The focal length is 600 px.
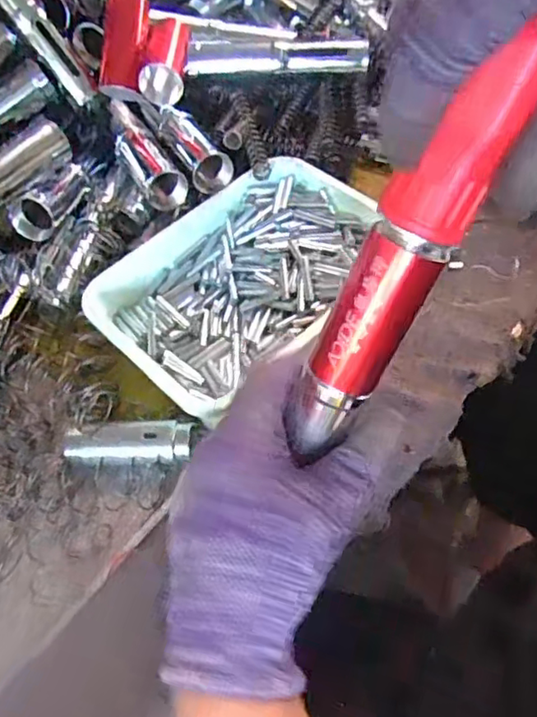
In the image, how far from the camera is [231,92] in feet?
1.43

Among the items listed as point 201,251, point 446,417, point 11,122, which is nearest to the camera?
point 446,417

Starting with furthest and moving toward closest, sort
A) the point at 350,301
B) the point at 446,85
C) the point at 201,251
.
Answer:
the point at 201,251
the point at 350,301
the point at 446,85

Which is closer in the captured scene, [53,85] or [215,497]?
[215,497]

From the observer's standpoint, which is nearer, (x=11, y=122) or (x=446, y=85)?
(x=446, y=85)

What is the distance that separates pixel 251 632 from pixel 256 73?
14.42 inches

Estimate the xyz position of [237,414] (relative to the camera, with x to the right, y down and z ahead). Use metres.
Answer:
(-0.013, 0.023, 0.248)

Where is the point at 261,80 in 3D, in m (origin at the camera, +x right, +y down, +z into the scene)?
(-0.005, -0.197, 0.433)

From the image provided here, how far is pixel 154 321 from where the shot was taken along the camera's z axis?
0.37 m

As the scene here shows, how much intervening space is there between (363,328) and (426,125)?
0.07 m

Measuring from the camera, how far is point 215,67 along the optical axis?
1.395 feet

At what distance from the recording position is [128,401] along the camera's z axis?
1.171 ft

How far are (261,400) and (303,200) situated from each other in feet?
0.62

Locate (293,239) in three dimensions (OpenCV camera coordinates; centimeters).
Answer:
(1.6, -7.5, 38.4)

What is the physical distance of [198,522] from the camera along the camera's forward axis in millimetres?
236

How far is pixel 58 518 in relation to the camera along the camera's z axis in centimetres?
31.2

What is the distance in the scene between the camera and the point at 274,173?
1.326 ft

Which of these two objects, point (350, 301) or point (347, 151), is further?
point (347, 151)

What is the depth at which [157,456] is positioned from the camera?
0.32 metres

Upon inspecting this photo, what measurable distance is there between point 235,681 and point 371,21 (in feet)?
1.49

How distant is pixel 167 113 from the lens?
0.42m

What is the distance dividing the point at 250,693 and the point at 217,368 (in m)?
0.18

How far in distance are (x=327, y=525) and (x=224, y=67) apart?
33.3 centimetres
